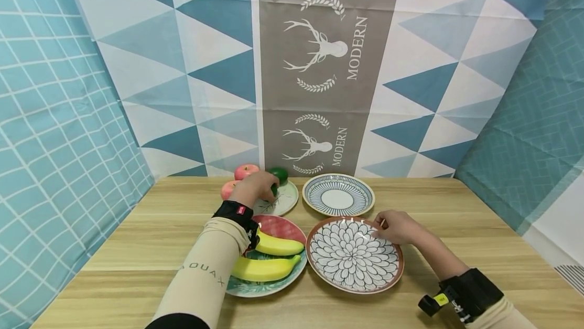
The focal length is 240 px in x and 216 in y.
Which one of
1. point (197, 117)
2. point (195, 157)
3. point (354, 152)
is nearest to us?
point (197, 117)

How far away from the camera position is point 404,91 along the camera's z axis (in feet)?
2.053

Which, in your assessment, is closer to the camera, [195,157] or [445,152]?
[445,152]

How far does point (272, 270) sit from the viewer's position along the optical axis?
1.555 ft

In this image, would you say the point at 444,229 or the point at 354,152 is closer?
the point at 444,229

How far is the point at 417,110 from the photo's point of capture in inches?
25.93

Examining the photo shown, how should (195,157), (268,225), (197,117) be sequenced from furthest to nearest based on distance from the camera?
(195,157) → (197,117) → (268,225)

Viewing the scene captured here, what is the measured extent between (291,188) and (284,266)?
0.301 m

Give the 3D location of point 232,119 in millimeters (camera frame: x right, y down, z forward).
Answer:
(-168, -142, 689)

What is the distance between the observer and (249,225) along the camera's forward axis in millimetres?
472

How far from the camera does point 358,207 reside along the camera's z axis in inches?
26.03

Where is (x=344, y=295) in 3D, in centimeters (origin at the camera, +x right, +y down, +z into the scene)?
(10.0, 27.7, 47.0)

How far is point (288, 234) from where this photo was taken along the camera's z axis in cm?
57.8

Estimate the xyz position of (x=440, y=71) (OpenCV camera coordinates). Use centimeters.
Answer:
(37.2, -25.9, 58.7)

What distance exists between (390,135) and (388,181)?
7.16 inches

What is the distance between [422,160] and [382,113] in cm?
24.6

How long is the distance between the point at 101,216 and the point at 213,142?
0.329m

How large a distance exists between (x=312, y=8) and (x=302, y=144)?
1.258 feet

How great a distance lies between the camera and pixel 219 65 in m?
0.601

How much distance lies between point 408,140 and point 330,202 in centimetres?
31.8

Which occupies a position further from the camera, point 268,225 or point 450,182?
point 450,182

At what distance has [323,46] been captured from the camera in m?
0.568

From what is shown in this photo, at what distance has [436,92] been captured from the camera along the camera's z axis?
0.627 m
